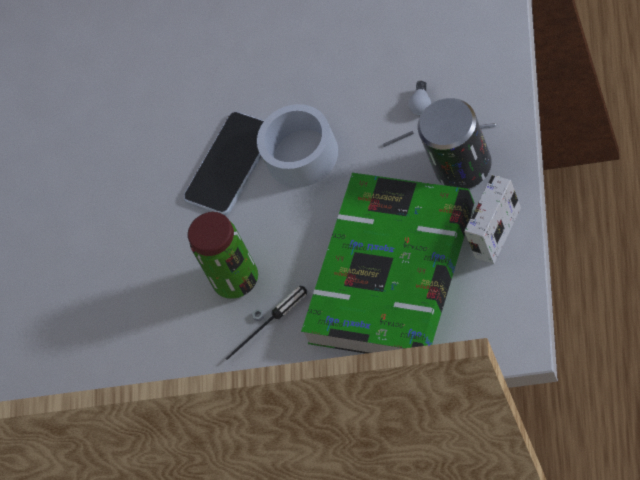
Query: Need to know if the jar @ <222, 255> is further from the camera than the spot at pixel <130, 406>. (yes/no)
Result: Yes.
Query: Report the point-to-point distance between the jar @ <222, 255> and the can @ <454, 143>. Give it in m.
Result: 0.32 m.
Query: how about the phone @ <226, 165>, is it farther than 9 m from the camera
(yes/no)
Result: No.
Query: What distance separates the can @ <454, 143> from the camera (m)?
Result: 3.67 m.
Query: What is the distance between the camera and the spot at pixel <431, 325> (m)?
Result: 3.66 m.
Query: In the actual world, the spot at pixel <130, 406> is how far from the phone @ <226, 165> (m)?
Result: 0.80 m.
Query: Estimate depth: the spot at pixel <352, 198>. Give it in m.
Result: 3.76 m.
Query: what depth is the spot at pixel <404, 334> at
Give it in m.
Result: 3.65 m.
